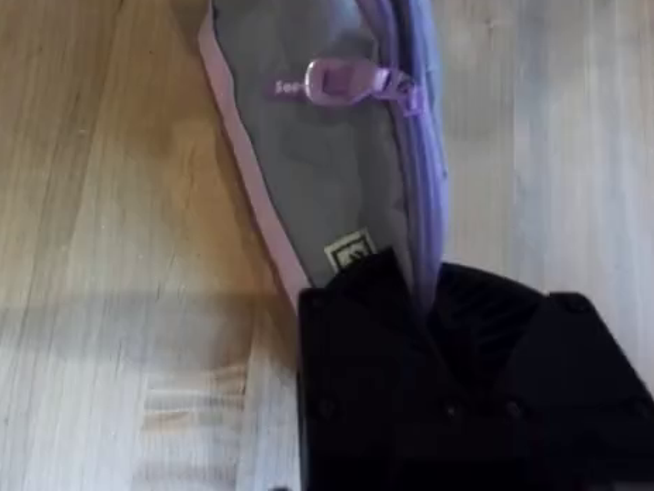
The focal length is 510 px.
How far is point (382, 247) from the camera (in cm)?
18.9
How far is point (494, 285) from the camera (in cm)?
17.2
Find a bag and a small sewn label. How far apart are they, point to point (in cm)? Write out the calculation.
Bag: at (320, 48), depth ≈ 19.4 cm
Small sewn label: at (354, 246), depth ≈ 19.7 cm
Difference across the image ≈ 7.6 cm
Depth difference = 19.7 - 19.4 = 0.3 cm
Total distance = √(difference across the image² + depth difference²) = √(7.6² + 0.3²) = 7.6 cm
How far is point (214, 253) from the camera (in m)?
0.26
